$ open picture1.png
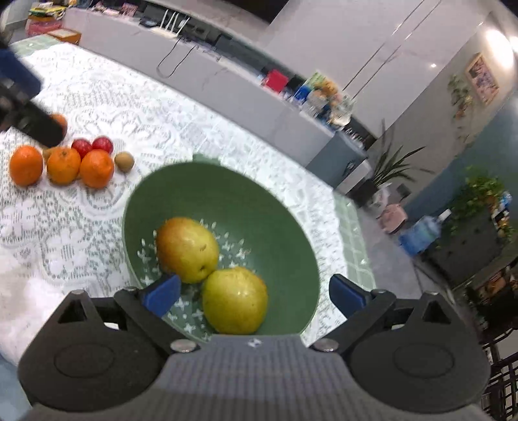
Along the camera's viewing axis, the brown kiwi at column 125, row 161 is 27.2cm out.
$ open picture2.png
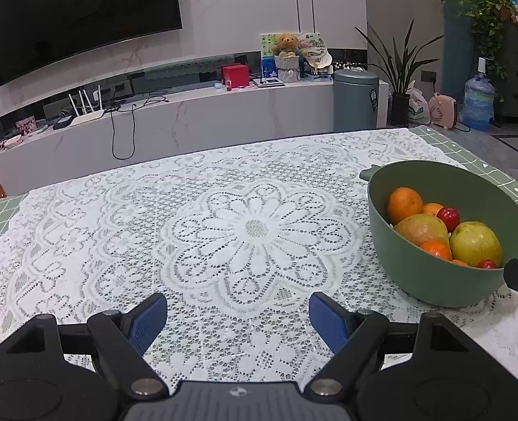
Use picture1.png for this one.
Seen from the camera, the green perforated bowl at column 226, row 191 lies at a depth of 28.3cm.
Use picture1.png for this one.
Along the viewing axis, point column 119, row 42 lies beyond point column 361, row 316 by 108.2cm.
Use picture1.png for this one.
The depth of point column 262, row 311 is 21.5cm.
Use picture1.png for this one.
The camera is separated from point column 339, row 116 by 159.0cm.
